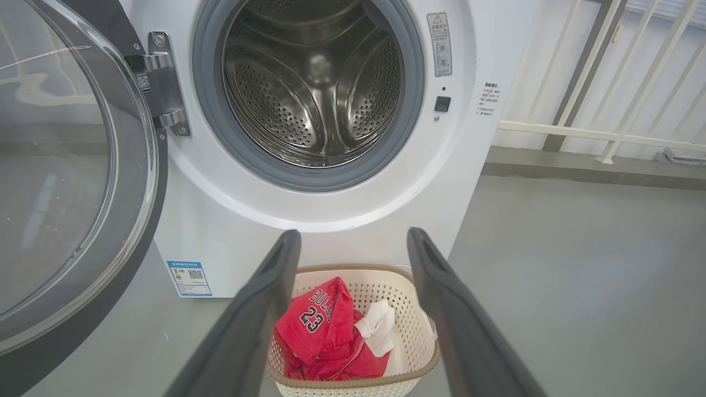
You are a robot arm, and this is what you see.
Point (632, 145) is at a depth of 133.3 centimetres.
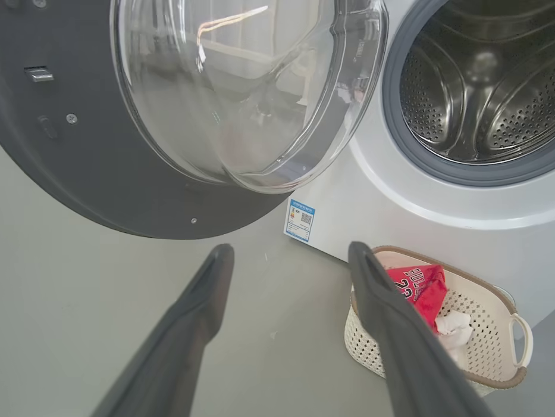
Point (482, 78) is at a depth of 64.1 centimetres.
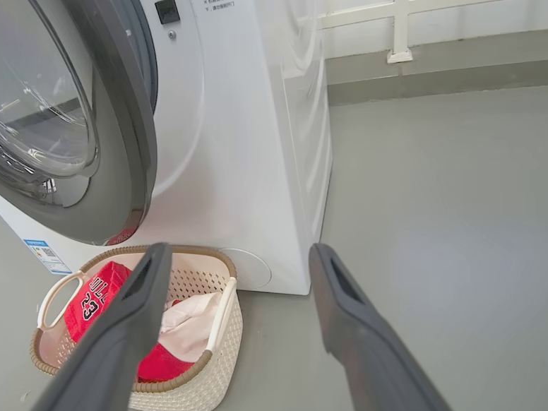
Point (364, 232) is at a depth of 72.1 centimetres.
